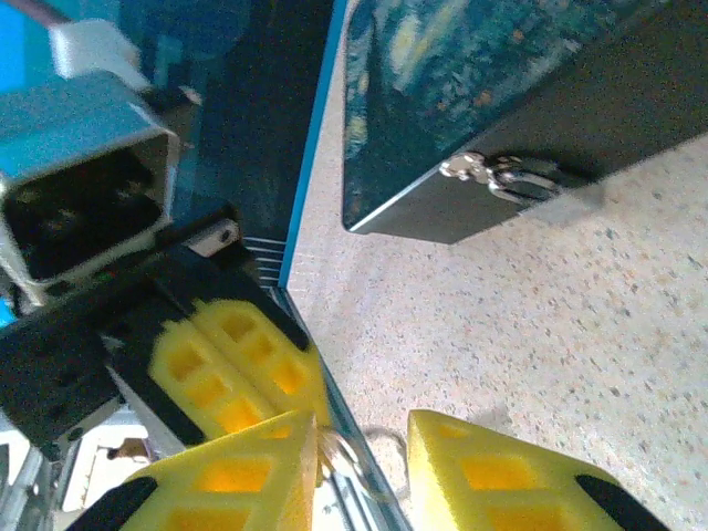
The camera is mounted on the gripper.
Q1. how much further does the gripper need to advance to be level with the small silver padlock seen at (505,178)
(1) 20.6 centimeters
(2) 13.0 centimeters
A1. 2

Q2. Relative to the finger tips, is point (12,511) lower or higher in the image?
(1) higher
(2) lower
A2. 2

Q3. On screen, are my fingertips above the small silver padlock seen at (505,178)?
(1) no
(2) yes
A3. 1

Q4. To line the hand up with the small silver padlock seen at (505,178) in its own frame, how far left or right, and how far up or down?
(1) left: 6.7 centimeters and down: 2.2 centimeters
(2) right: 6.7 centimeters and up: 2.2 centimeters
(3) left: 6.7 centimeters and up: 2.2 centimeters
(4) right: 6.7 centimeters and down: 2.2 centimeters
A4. 2

